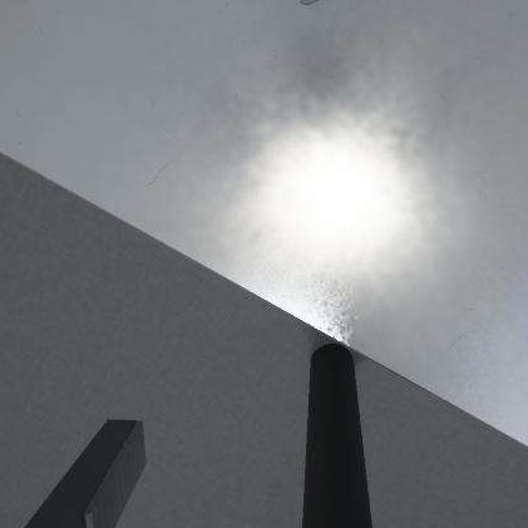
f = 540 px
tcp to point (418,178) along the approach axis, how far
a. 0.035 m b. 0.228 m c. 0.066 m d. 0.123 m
b.
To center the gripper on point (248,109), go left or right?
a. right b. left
b.
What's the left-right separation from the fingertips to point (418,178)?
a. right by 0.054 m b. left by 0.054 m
a.
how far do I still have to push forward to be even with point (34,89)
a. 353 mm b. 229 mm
b.
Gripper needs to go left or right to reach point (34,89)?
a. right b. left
b.
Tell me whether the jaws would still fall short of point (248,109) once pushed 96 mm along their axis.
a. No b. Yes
b.
